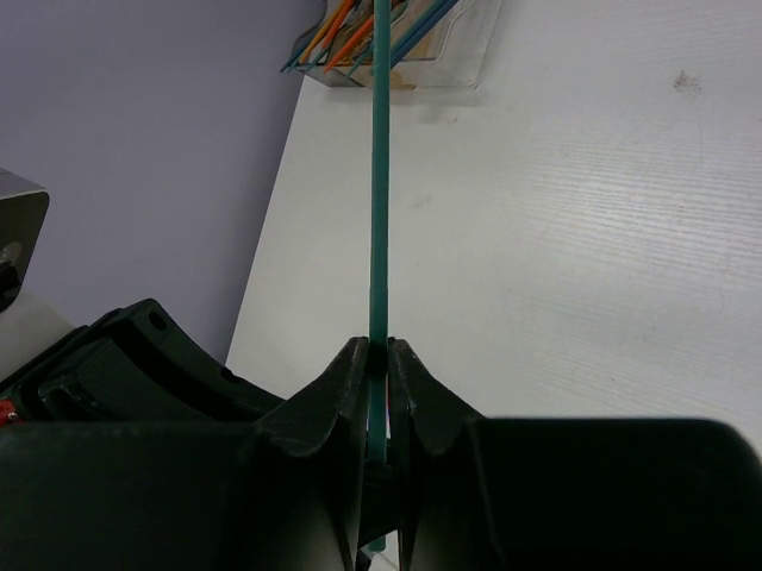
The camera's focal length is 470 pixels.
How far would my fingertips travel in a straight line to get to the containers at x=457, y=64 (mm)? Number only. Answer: 402
